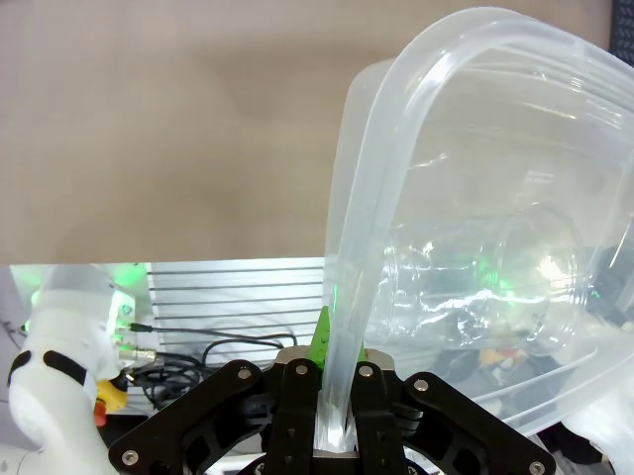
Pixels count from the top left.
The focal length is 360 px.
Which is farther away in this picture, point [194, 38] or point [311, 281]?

point [311, 281]

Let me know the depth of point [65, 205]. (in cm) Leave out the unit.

28.1

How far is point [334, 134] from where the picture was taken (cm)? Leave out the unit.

32.0

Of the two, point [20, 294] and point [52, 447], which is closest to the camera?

point [52, 447]

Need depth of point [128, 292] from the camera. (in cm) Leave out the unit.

49.4

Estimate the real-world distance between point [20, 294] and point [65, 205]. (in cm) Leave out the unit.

30.9

